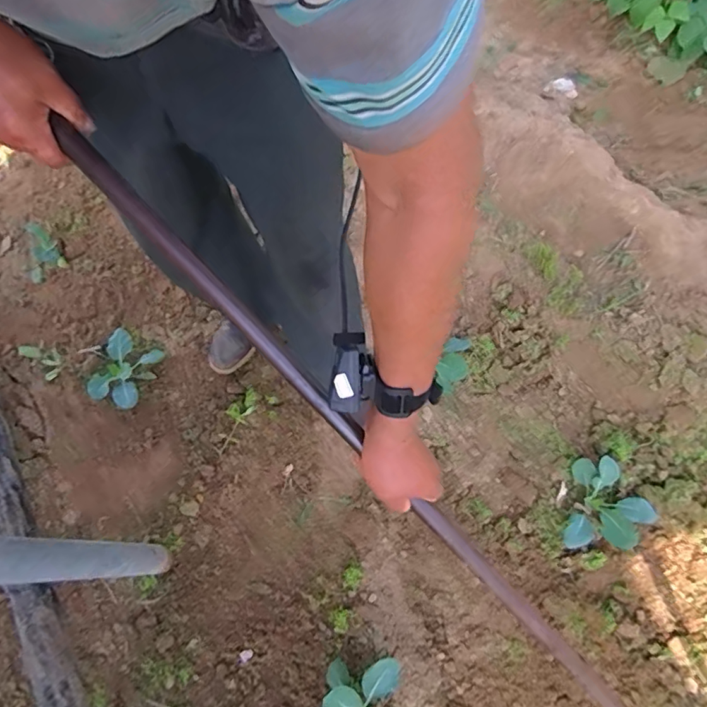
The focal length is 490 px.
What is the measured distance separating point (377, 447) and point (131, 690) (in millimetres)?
908

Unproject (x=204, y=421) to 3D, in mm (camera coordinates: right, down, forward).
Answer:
(-355, 162, 1176)

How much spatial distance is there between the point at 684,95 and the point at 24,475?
2.245 m

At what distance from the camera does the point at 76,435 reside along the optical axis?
3.908 ft

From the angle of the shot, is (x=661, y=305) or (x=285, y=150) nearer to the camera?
(x=285, y=150)

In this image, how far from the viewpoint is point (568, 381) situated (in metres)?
1.153

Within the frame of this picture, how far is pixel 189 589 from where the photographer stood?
1053 mm

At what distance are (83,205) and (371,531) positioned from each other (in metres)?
1.243

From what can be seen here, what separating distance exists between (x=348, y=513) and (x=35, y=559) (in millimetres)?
587

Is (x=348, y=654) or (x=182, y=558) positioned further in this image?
(x=182, y=558)

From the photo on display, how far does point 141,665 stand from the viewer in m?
1.010

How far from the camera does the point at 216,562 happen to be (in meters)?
1.070

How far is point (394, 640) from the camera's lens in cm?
97.4

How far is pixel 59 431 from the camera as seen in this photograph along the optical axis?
3.909 feet

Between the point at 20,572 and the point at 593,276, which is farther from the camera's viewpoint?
the point at 593,276

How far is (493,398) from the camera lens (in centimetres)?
115.2

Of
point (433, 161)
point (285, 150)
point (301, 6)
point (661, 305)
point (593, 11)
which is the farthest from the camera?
point (593, 11)

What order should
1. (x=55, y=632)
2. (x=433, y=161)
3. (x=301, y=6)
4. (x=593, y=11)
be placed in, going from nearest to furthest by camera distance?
(x=301, y=6), (x=433, y=161), (x=55, y=632), (x=593, y=11)

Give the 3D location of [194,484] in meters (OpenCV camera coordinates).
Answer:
(-0.366, 0.301, 1.128)

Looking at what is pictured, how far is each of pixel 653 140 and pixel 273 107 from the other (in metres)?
1.456

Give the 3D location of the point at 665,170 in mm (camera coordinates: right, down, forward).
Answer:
(939, -551, 1470)

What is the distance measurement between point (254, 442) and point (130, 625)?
0.452 m

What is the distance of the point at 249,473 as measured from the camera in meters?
1.123
